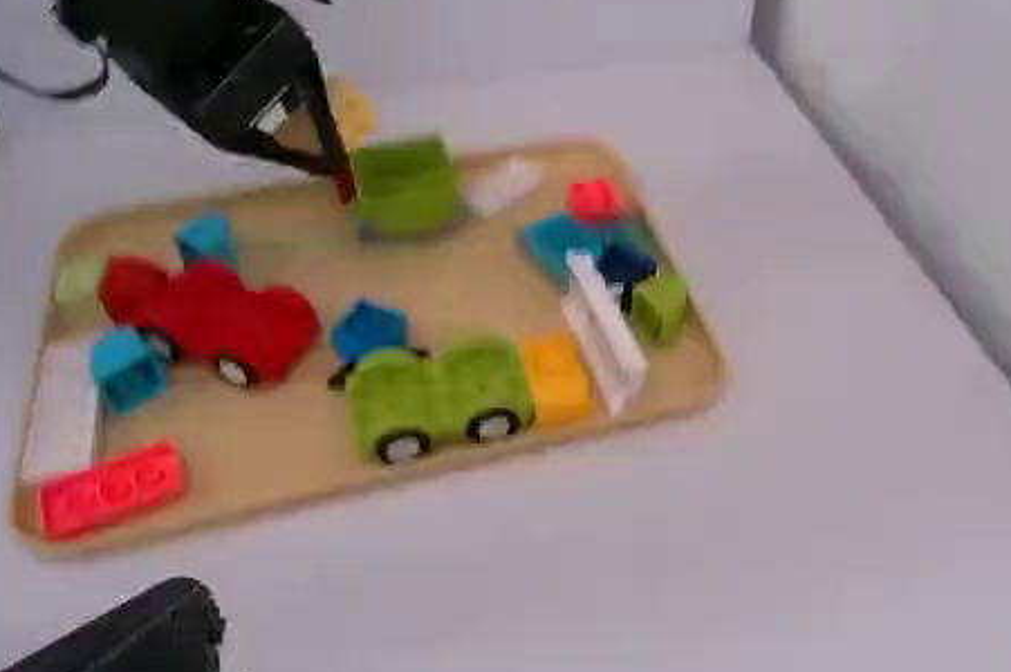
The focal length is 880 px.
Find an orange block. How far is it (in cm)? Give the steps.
Location: (557, 377)
Opposite edges: (528, 384), (589, 371)
Size in pixels = √((589 - 528)² + (384 - 371)²) = 62 px
Physical size ≈ 3.5 cm
Distance = focal length × physical size / size in pixels = 880 × 3.5 / 62 = 49.7 cm
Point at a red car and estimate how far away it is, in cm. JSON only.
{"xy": [220, 323], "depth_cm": 49.4}
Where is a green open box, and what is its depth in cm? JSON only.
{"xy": [409, 187], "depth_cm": 58.2}
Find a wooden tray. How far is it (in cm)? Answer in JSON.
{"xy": [364, 451], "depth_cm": 45.5}
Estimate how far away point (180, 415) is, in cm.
48.4
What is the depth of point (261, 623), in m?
0.406
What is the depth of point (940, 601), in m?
0.430
